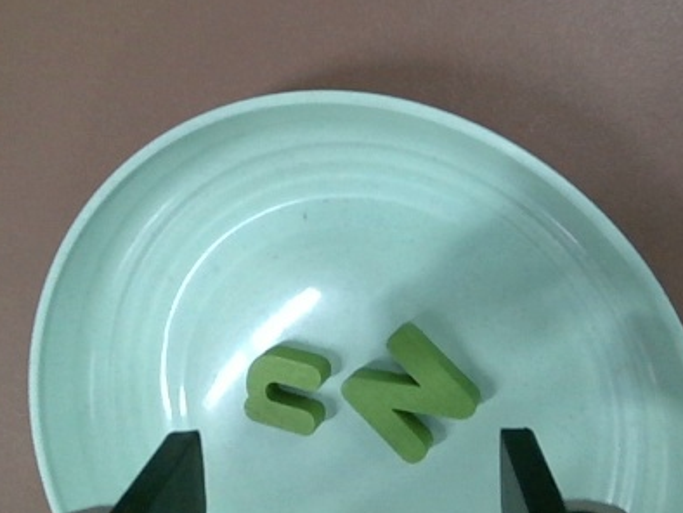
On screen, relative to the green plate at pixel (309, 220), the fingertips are lower.
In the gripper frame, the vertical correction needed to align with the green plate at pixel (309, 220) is 4.9 cm up.
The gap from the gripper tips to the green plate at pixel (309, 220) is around 7.5 cm.
